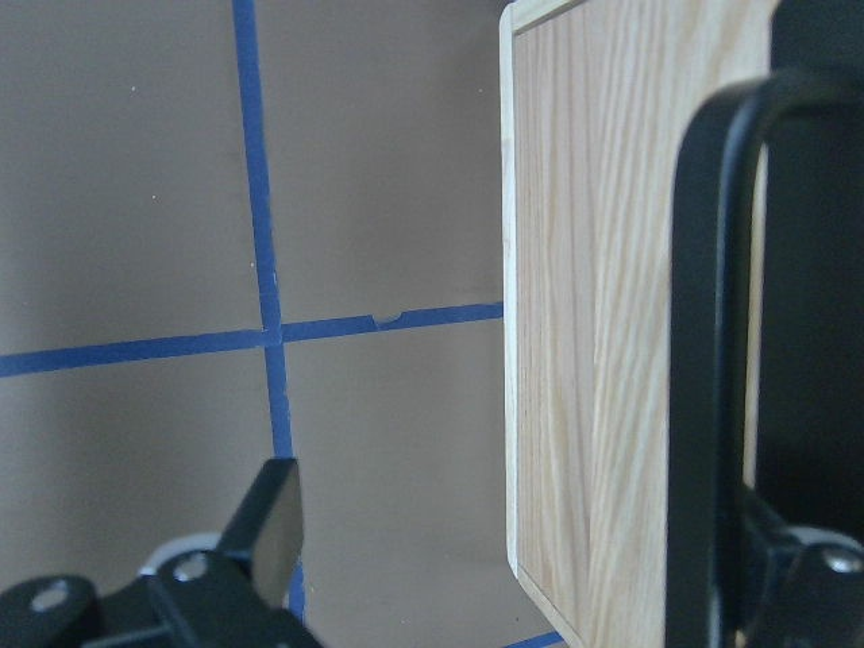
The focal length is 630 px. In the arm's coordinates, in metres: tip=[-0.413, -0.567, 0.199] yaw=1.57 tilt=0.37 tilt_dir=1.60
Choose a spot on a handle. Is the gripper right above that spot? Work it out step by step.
Handle: at (731, 128)
Where the gripper would land: (340, 329)
Offset right in the picture: about 0.029 m
Offset up in the picture: about 0.080 m
Picture right, in the arm's axes = (cos(yaw), sin(yaw)) = (cos(1.57), sin(1.57)) = (0.001, 1.000)
Picture up, in the arm's axes = (-sin(yaw), cos(yaw)) = (-1.000, 0.001)
Move = offset right * picture right + offset up * picture up = 0.029 * (0.001, 1.000) + 0.080 * (-1.000, 0.001) = (-0.080, 0.029) m
Target = tip + move = (-0.413, -0.567) + (-0.080, 0.029) = (-0.493, -0.538) m
Distance to move = sqrt((-0.080)^2 + 0.029^2) = 0.085 m
Lined up (within 0.02 m)? 0.085 >= 0.02, so no
